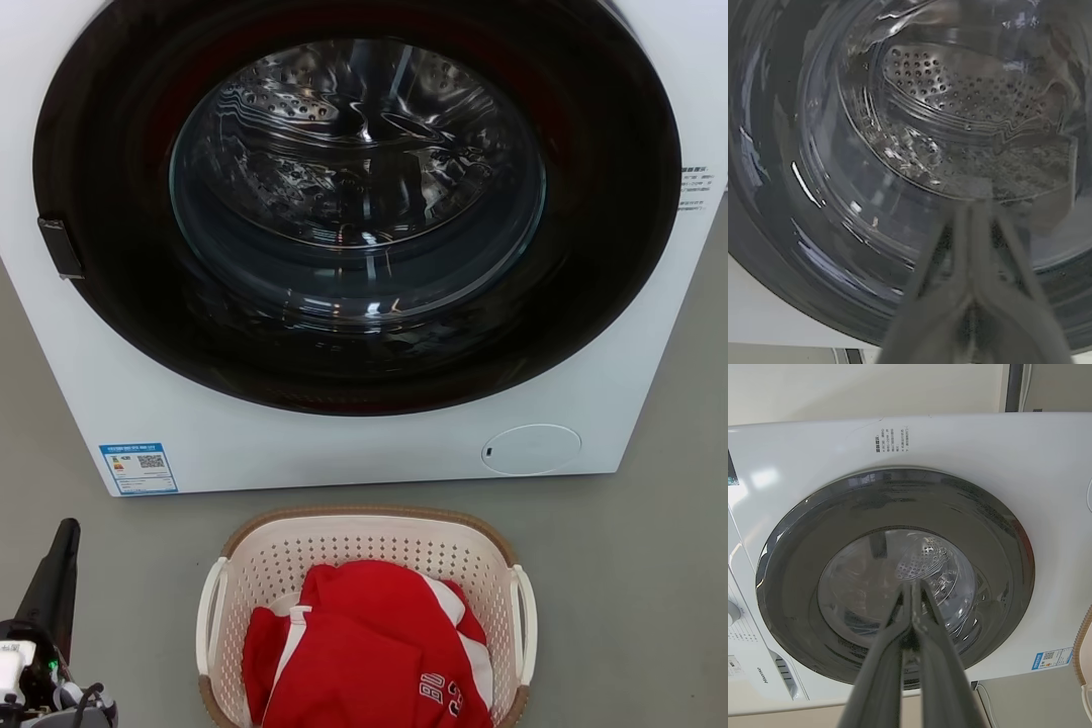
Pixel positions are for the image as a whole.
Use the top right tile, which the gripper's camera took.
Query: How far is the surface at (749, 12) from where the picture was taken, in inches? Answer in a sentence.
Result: From the lens, the surface at (749, 12) is about 15in away.
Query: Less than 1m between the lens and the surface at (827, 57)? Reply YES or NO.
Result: YES
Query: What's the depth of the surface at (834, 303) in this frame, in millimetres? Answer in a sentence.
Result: The distance between the lens and the surface at (834, 303) is 543mm.
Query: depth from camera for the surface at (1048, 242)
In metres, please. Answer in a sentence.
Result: From the lens, the surface at (1048, 242) is about 0.50m away.
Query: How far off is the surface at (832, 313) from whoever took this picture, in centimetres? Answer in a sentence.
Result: The estimated depth of the surface at (832, 313) from the camera is 55cm.
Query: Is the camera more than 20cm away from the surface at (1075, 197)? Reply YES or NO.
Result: YES
